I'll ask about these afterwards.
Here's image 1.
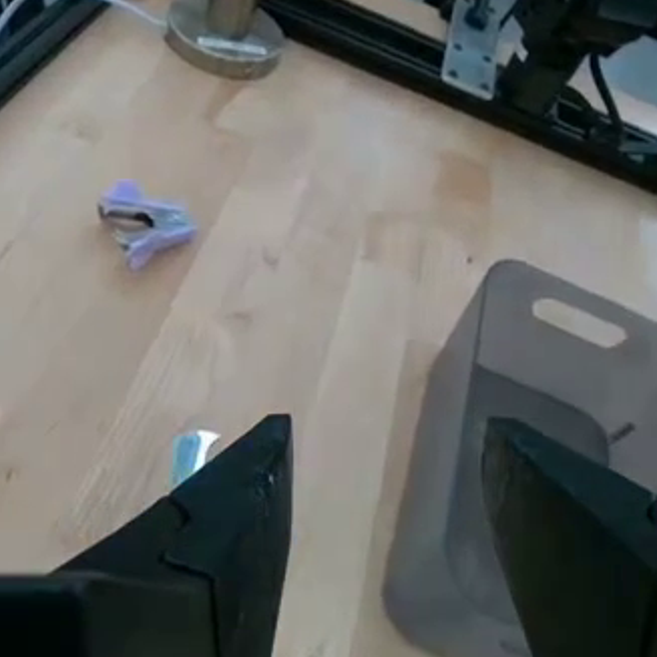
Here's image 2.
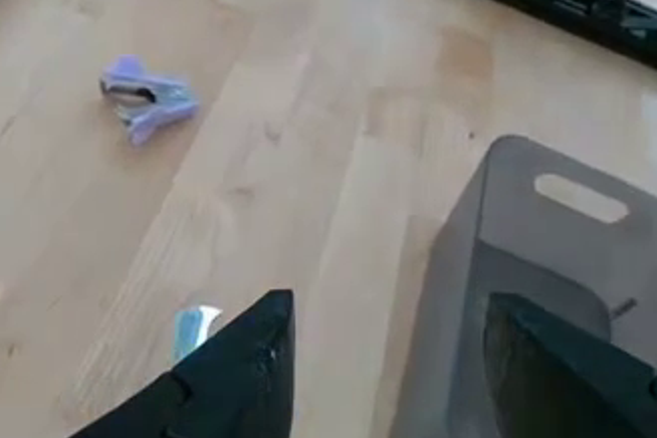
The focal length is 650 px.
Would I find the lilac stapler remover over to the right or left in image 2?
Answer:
Left
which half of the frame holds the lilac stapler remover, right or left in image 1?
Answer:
Left
